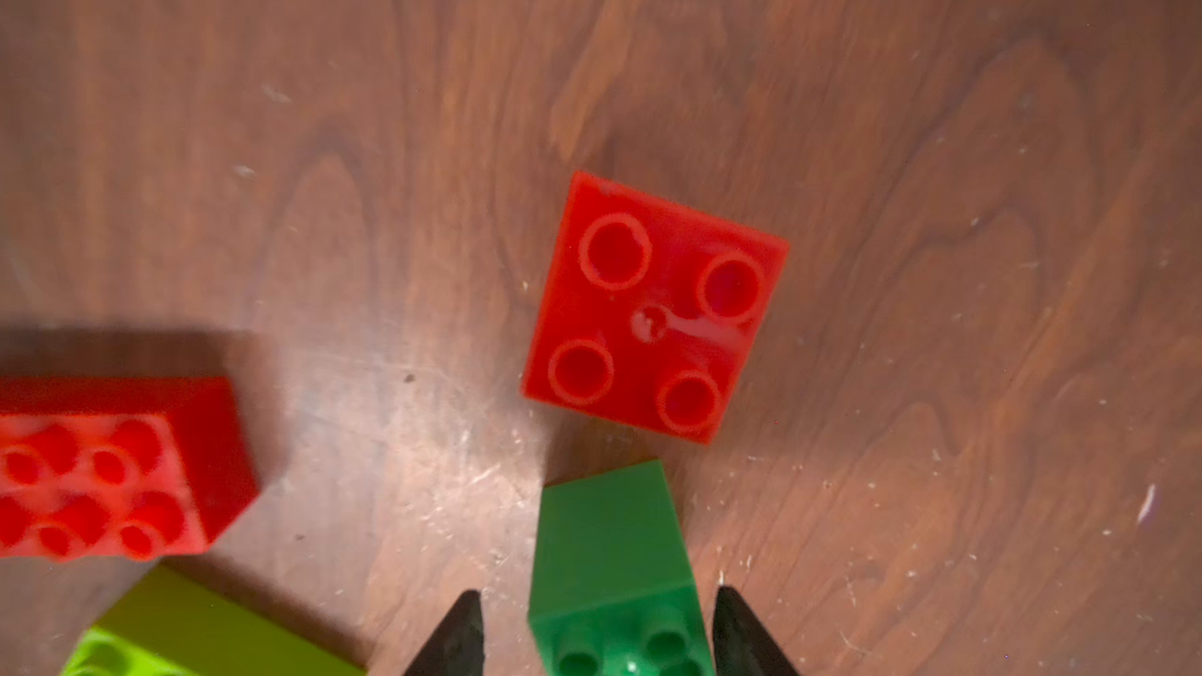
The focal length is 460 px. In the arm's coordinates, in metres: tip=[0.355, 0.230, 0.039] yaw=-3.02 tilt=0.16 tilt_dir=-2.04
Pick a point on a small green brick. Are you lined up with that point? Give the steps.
Small green brick: pixel (608, 534)
Where the gripper would land: (604, 617)
Offset right in the image ~ 0.002 m
Offset up in the image ~ 0.013 m
Image right, in the arm's axes = (cos(yaw), sin(yaw)) = (cos(-3.02), sin(-3.02)) = (-0.993, -0.121)
Image up, in the arm's axes = (-sin(yaw), cos(yaw)) = (0.121, -0.993)
Move = offset right * image right + offset up * image up = 0.002 * (-0.993, -0.121) + 0.013 * (0.121, -0.993) = (0.000, -0.013) m
New position = tip + move = (0.355, 0.230) + (0.000, -0.013) = (0.355, 0.217) m
Length of the move = sqrt(0.000**2 + (-0.013)**2) = 0.013 m
Lined up (within 0.02 m)? 0.013 < 0.02, so yes
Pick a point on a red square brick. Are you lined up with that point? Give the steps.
Red square brick: pixel (653, 307)
Where the gripper would land: (604, 617)
Offset right in the image ~ 0.006 m
Offset up in the image ~ 0.063 m
Image right, in the arm's axes = (cos(yaw), sin(yaw)) = (cos(-3.02), sin(-3.02)) = (-0.993, -0.121)
Image up, in the arm's axes = (-sin(yaw), cos(yaw)) = (0.121, -0.993)
Move = offset right * image right + offset up * image up = 0.006 * (-0.993, -0.121) + 0.063 * (0.121, -0.993) = (0.002, -0.063) m
New position = tip + move = (0.355, 0.230) + (0.002, -0.063) = (0.357, 0.167) m
Length of the move = sqrt(0.002**2 + (-0.063)**2) = 0.063 m
Lined up (within 0.02 m)? 0.063 >= 0.02, so no
